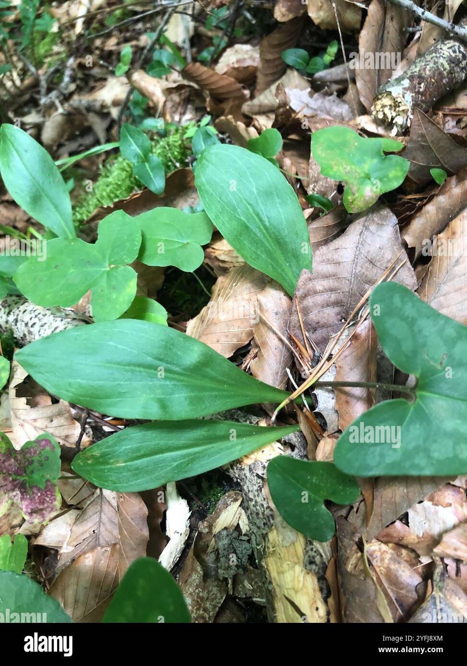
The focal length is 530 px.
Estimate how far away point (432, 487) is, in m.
0.192
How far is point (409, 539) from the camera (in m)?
0.196
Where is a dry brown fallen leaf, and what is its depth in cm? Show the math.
Location: (348, 274)
Edges: (295, 336), (395, 217)
Size in the image = sqrt((395 - 295)^2 + (336 - 217)^2) = 155 px
Actual size ≈ 7.0 cm
Distance from the camera = focal length * actual size / size in the image = 530 * 7.0 / 155 = 23.9 cm
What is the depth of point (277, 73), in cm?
34.4
